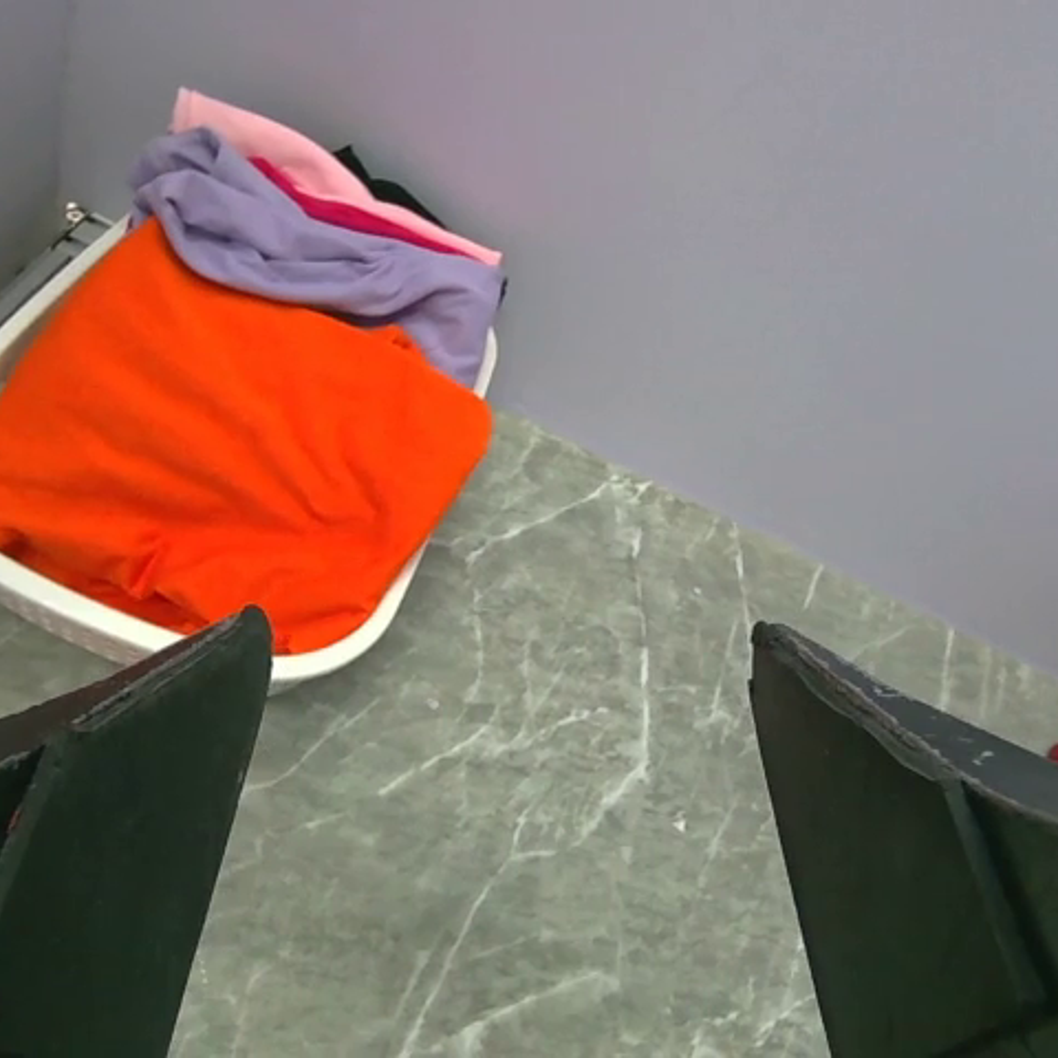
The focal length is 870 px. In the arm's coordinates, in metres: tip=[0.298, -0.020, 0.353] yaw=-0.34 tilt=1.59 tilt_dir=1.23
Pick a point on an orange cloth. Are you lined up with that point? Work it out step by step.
Orange cloth: at (199, 450)
Going straight down, the gripper lands at: (192, 1012)
Offset right in the picture ~ -0.074 m
Offset up in the picture ~ 0.235 m
Picture right, in the arm's axes = (cos(yaw), sin(yaw)) = (cos(-0.34), sin(-0.34)) = (0.943, -0.333)
Picture up, in the arm's axes = (-sin(yaw), cos(yaw)) = (0.333, 0.943)
Move = offset right * picture right + offset up * picture up = -0.074 * (0.943, -0.333) + 0.235 * (0.333, 0.943) = (0.008, 0.246) m
Target = tip + move = (0.298, -0.020) + (0.008, 0.246) = (0.306, 0.226) m
Length of the move = sqrt(0.008**2 + 0.246**2) = 0.246 m
Lined up (within 0.02 m)? 0.246 >= 0.02, so no
